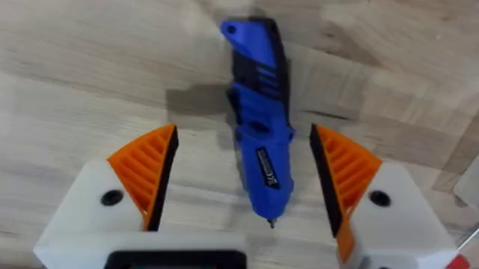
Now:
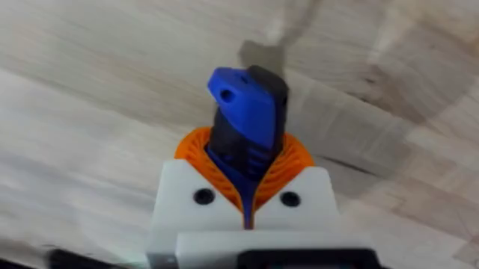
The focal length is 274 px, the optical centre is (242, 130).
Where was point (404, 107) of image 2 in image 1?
[360, 53]
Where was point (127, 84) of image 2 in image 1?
[129, 70]
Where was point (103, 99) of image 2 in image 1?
[108, 87]
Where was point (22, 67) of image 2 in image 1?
[32, 69]
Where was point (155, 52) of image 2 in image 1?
[151, 37]
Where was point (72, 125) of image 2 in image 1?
[81, 118]
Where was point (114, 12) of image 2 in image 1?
[113, 6]
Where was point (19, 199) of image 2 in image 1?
[30, 208]
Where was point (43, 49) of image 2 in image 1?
[52, 49]
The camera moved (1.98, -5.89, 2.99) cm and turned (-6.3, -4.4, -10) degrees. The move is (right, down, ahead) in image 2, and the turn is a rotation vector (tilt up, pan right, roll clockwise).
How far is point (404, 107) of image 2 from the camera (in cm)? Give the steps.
In image 1: (360, 53)
Lens distortion: small
With the camera's turn undone = (360, 53) rotated by (6.3, 4.4, 10) degrees = (406, 41)
Parallax in y = 41 - 107 = -66 px
Pixels from centre = 41 - 130 = -89 px
Depth = (focal length * move down - pixels from centre * move ahead) / parallax = (274 * (-5.89) - (-89) * 2.99) / (-66) = (-1613.86 - (-266.11)) / (-66) = -1347.75 / (-66) = 20.4 cm
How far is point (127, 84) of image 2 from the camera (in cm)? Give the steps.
In image 1: (129, 70)
Lens distortion: small
With the camera's turn undone = (129, 70) rotated by (6.3, 4.4, 10) degrees = (164, 22)
Parallax in y = 22 - 84 = -62 px
Pixels from centre = 22 - 130 = -108 px
Depth = (focal length * move down - pixels from centre * move ahead) / parallax = (274 * (-5.89) - (-108) * 2.99) / (-62) = (-1613.86 - (-322.92)) / (-62) = -1290.94 / (-62) = 20.8 cm
